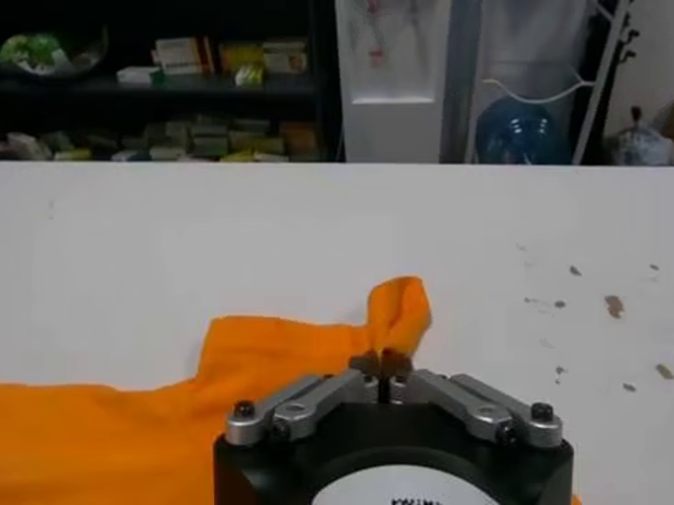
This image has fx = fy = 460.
Checking pixel (109, 37) against pixel (422, 100), the one with less depth is pixel (422, 100).
Pixel (142, 313) has a depth from the camera of 0.27 metres.
Pixel (227, 30) and pixel (581, 229) differ in depth, and the closer of them is pixel (581, 229).
Comparing pixel (614, 151) with pixel (144, 246), the object at greater depth is pixel (614, 151).
